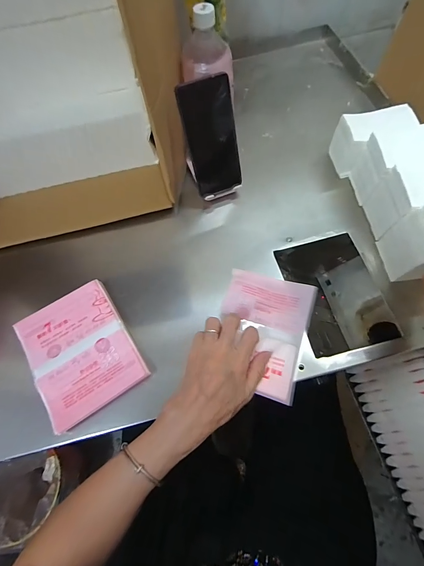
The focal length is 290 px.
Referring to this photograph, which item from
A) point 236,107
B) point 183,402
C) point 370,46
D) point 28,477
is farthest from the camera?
point 28,477

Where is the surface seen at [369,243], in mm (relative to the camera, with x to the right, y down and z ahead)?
(244, -61, 451)

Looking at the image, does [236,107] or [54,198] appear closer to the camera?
[54,198]

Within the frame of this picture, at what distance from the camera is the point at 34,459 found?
82.4cm

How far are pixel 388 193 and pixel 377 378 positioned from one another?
0.272m

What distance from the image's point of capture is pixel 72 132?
1.519ft

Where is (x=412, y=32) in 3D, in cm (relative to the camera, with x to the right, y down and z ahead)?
(32.2, -40.2, 46.8)

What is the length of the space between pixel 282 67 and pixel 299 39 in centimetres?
9.8

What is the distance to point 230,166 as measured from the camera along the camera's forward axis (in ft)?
1.559

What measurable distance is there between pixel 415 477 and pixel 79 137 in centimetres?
69.6

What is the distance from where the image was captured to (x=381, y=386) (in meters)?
0.436

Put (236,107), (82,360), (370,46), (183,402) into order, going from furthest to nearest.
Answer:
1. (370,46)
2. (236,107)
3. (82,360)
4. (183,402)

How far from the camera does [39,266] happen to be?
56.8 cm

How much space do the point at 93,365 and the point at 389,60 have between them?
2.308 ft

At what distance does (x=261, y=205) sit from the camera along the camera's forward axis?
500 millimetres

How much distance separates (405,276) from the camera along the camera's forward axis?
38.7 cm

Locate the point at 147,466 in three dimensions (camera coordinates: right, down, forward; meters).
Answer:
(-0.068, 0.191, 0.304)

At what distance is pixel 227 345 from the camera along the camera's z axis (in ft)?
1.145

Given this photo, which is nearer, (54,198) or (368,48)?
(54,198)

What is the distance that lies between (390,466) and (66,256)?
2.162 feet

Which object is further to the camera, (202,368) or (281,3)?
(281,3)

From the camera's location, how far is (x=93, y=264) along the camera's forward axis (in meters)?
0.660

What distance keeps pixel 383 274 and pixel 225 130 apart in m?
0.320
